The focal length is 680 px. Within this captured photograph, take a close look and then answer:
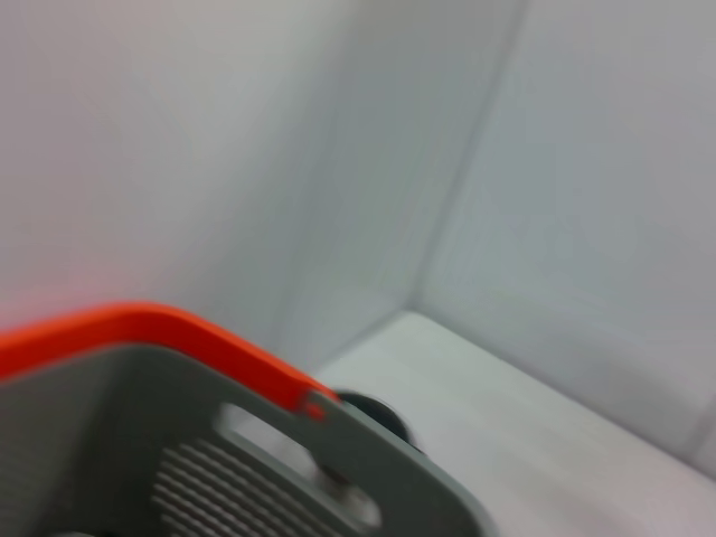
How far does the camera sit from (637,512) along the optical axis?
2.345 feet

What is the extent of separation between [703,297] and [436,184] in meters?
0.329

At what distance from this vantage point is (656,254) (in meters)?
0.800

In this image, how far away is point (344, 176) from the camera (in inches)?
23.33

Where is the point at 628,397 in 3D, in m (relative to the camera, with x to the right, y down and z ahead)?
(0.345, 0.156, 0.856)

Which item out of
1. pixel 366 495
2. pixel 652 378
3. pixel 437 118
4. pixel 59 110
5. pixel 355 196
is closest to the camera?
pixel 59 110

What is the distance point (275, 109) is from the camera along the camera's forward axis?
46.6cm

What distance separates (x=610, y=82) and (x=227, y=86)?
0.528m

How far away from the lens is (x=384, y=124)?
617mm

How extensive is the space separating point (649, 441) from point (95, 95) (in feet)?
2.533

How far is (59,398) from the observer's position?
0.387 metres

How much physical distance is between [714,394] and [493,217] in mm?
331

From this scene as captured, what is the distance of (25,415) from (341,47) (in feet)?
1.063

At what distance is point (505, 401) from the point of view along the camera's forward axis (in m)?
0.825

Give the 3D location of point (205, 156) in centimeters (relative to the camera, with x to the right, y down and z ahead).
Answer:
(-9.0, -7.3, 42.5)

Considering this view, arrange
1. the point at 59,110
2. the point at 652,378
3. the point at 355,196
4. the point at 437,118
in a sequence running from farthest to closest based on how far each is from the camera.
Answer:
the point at 652,378, the point at 437,118, the point at 355,196, the point at 59,110

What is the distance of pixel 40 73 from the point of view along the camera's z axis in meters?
0.307

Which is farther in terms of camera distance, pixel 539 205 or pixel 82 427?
pixel 539 205

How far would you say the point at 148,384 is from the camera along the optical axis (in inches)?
16.72

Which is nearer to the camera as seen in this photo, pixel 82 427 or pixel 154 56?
pixel 154 56

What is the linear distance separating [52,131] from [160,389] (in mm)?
174

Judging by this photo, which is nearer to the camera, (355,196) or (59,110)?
(59,110)

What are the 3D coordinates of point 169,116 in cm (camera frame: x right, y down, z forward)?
(-10.2, -8.8, 38.5)
